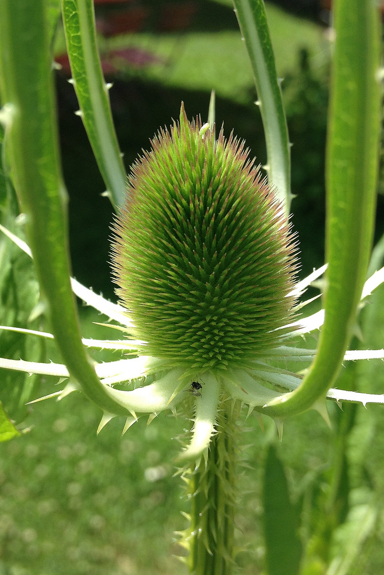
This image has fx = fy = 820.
To pick up the teasel flower head at (204, 265), how wide is it across?
A: 0.5 in
B: 1.6 in
C: 3.0 in
D: 0.9 in

B

Estimate how far from the lens the teasel flower head at (204, 265) is.
A: 7.2 in
B: 15.6 in

A

Before I go further, how long is the teasel flower head at (204, 265)?
A: 3.0 in
B: 5.1 in
C: 1.7 in
D: 1.0 in

A

